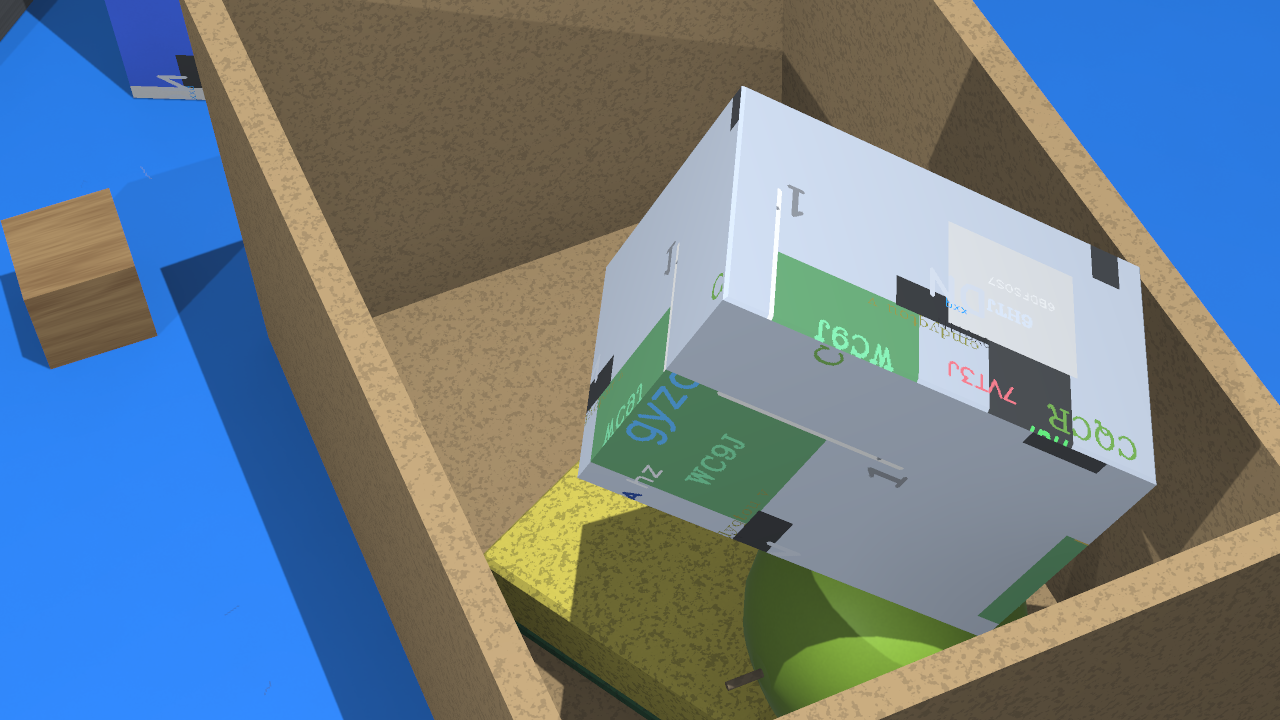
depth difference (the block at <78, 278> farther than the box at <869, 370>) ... 264 mm
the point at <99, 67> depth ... 895 mm
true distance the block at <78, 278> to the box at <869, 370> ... 356 mm
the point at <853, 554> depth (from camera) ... 566 mm
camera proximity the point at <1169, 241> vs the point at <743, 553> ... the point at <743, 553>
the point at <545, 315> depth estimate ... 809 mm
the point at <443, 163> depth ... 769 mm
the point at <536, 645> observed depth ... 730 mm
